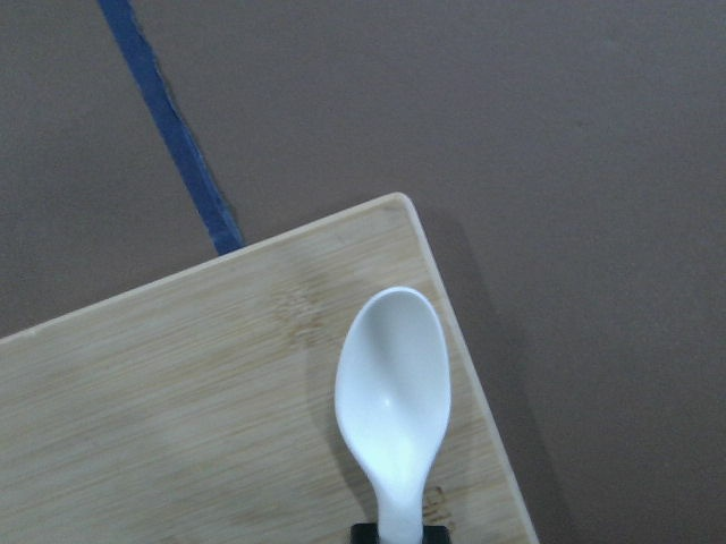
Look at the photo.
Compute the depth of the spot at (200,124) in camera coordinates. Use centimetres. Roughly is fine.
18

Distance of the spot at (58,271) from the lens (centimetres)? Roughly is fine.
18

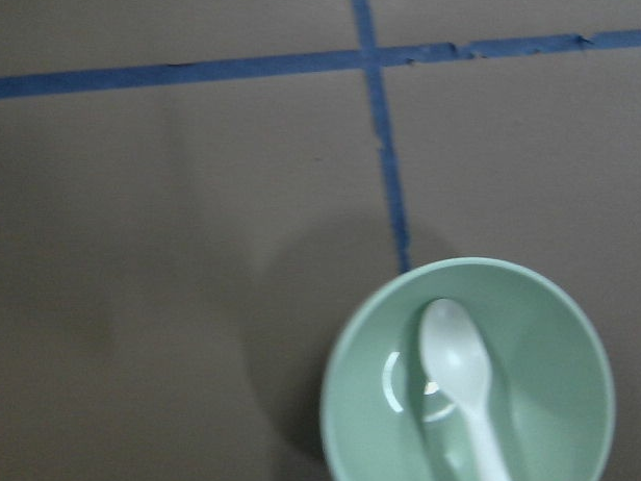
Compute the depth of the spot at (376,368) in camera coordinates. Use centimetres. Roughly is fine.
26

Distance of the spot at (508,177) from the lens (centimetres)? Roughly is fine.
29

